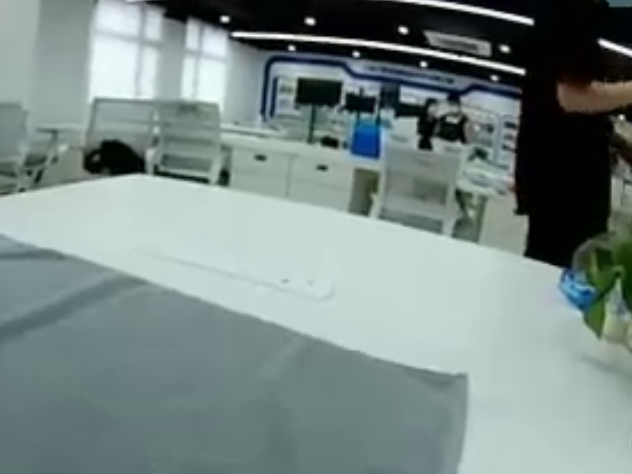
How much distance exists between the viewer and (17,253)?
0.58m

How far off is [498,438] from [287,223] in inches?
27.63

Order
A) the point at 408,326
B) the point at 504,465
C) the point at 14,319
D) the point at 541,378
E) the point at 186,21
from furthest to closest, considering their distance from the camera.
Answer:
the point at 186,21 > the point at 408,326 > the point at 541,378 > the point at 14,319 > the point at 504,465

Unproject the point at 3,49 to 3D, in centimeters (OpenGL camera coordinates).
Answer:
(-291.7, 200.1, -380.3)

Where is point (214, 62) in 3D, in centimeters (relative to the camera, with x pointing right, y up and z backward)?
(-124.0, 233.2, -603.6)

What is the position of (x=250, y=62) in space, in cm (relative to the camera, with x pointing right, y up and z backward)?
(-77.5, 234.3, -616.6)

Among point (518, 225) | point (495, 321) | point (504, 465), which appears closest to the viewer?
point (504, 465)

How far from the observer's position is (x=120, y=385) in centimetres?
34.5

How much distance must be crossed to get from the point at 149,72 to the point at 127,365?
6.42 metres

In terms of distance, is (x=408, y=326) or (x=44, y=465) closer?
(x=44, y=465)

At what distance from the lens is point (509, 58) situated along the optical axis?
5955 millimetres

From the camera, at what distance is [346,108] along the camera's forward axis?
5.80 m

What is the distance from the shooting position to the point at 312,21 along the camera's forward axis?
6.13 metres

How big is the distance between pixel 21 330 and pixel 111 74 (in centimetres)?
586.4

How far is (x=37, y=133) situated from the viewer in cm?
359.5

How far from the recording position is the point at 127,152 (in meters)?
2.85

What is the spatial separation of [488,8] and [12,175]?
16.674ft

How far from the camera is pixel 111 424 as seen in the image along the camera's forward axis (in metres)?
0.30

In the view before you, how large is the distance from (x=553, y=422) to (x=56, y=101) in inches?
192.64

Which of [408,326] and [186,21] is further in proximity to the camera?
[186,21]

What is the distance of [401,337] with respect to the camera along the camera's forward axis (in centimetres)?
54.1

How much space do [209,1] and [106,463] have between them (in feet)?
21.67

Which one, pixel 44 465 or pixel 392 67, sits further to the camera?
pixel 392 67
